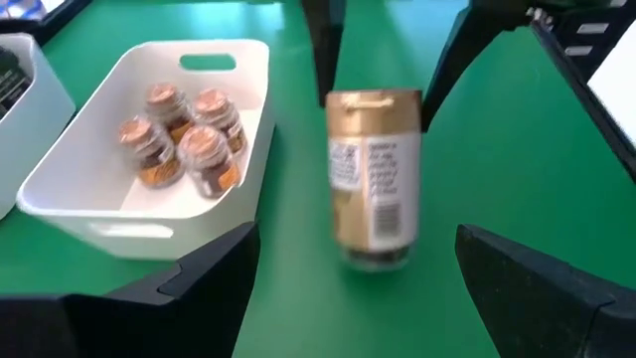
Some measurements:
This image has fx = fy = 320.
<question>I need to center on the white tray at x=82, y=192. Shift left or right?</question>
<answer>left</answer>
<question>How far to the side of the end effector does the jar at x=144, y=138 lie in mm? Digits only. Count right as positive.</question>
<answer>-155</answer>
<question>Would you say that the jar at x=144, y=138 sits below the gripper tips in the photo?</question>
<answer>nope</answer>
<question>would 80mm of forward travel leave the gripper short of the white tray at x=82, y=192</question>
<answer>yep</answer>
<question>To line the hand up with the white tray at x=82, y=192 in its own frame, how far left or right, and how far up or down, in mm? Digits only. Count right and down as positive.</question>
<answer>(-197, 37)</answer>
